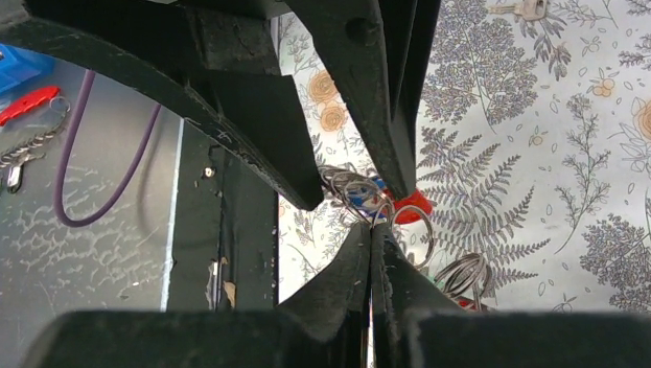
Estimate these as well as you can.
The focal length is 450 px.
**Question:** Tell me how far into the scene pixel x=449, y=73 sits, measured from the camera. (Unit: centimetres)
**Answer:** 40.6 centimetres

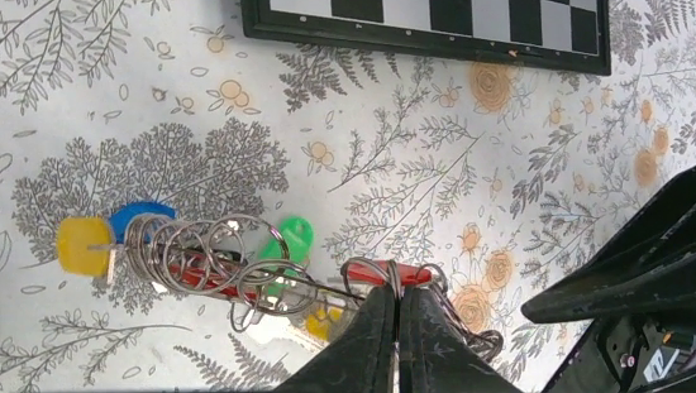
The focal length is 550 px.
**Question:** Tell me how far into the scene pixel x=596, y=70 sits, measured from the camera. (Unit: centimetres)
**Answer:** 43.7 centimetres

